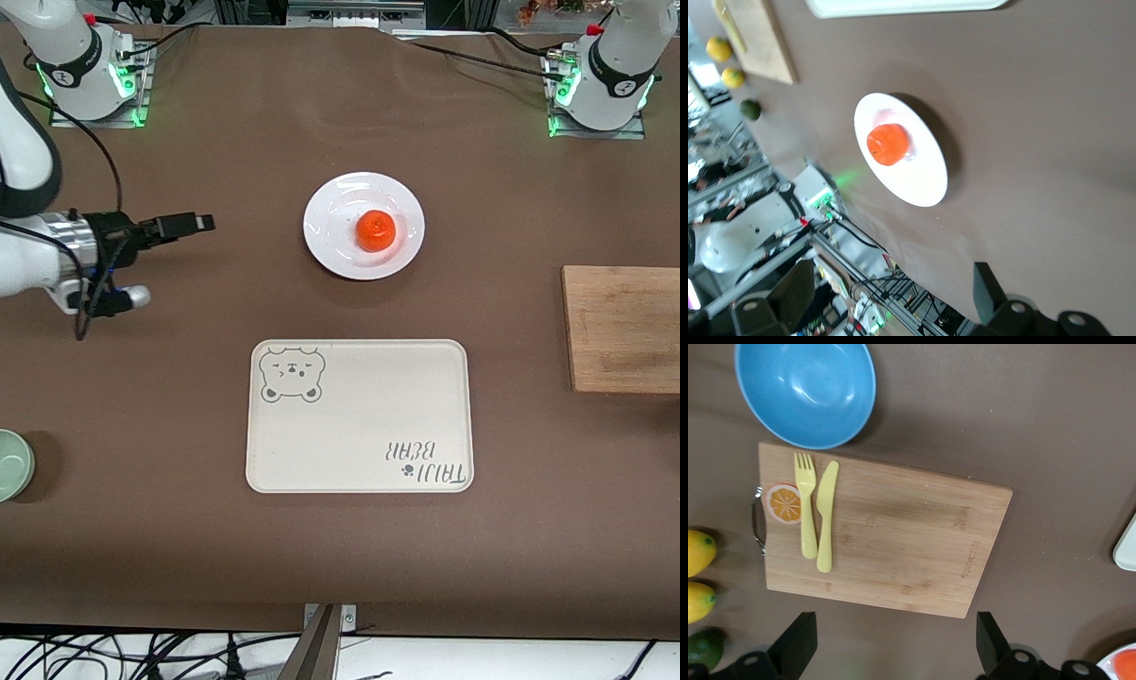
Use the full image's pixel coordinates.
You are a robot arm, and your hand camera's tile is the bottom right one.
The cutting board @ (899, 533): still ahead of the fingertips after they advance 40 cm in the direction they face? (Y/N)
N.
